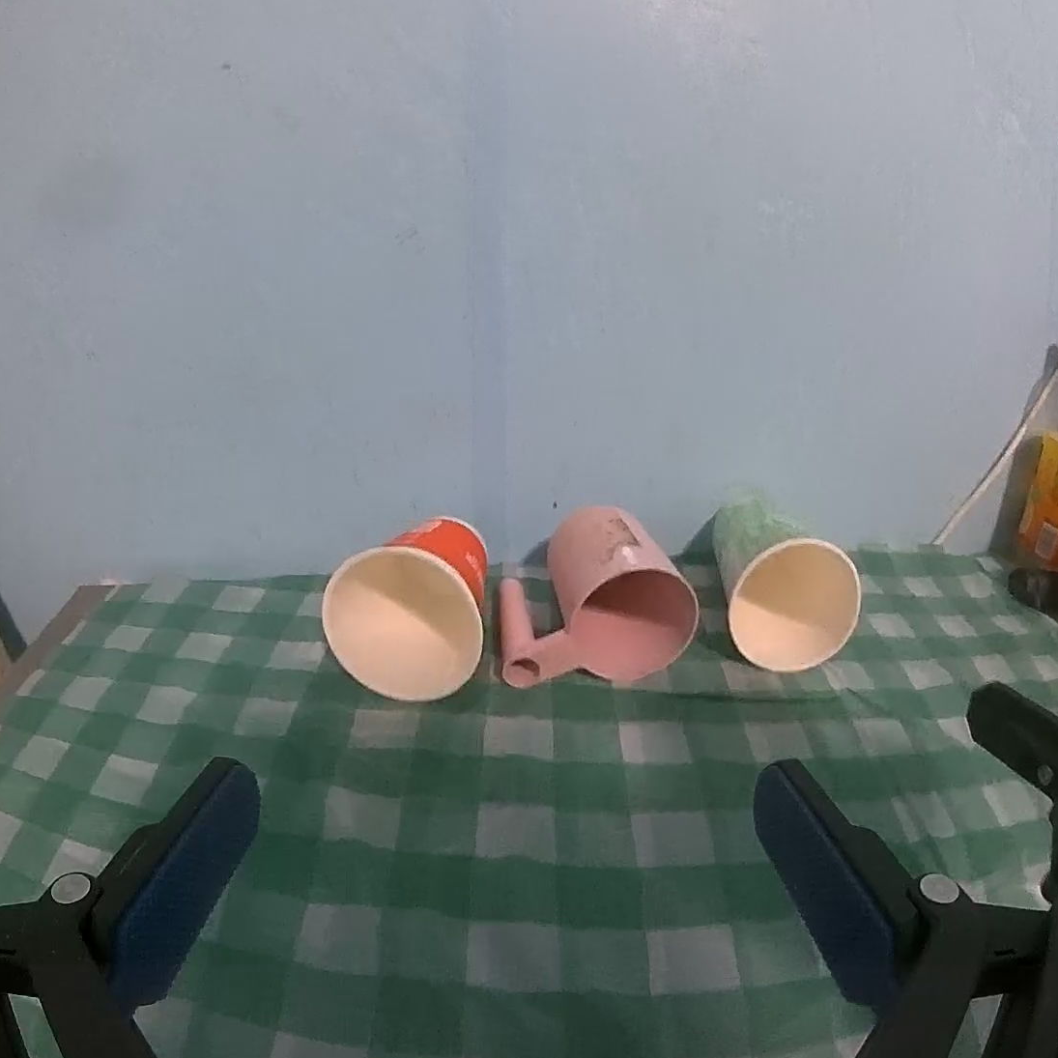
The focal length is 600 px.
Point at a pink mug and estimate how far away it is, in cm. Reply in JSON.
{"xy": [628, 605], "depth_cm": 36.2}
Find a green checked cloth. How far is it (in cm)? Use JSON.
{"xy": [504, 941], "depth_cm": 20.0}
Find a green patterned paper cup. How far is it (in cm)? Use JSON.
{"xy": [794, 592], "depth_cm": 36.4}
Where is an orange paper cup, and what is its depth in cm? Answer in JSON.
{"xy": [402, 610], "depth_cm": 34.3}
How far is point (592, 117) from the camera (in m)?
0.290
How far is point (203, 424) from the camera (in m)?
0.383
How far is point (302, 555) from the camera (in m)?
0.439
